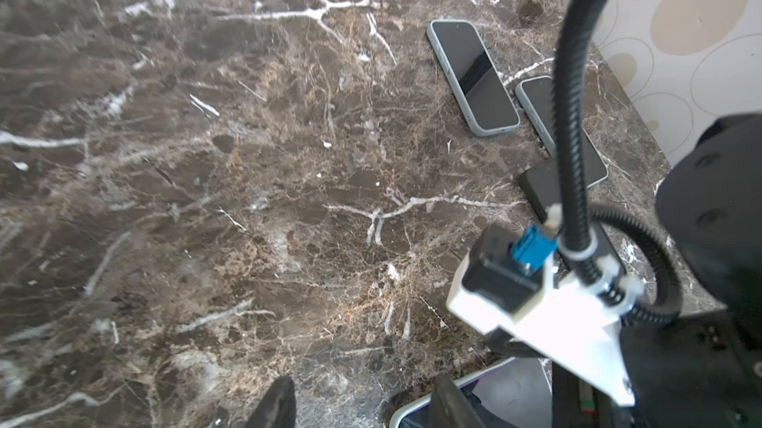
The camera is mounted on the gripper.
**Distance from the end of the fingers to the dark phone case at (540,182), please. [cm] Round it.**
33

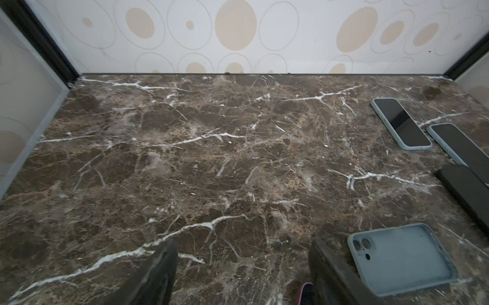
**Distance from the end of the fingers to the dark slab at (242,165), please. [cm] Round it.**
23

